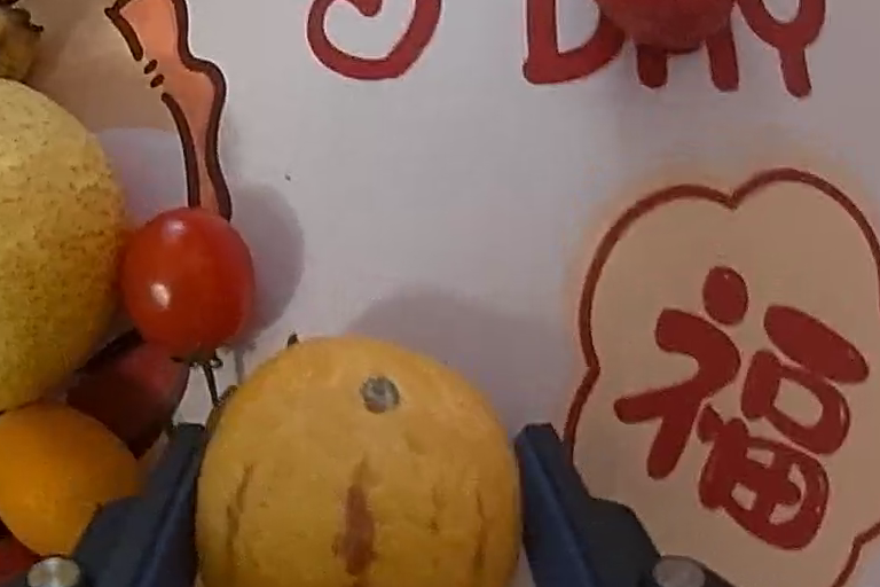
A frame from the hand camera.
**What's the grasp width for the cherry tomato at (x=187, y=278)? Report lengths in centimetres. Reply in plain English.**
From the image, the width of the cherry tomato at (x=187, y=278) is estimated at 2.8 centimetres.

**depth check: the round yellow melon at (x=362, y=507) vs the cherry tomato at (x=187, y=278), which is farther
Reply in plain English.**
Given the round yellow melon at (x=362, y=507) and the cherry tomato at (x=187, y=278), the farther one from the lens is the cherry tomato.

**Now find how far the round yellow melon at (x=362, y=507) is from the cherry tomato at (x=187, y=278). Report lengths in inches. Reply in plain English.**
Taking depth into account, the cherry tomato at (x=187, y=278) and the round yellow melon at (x=362, y=507) are 2.2 inches apart.

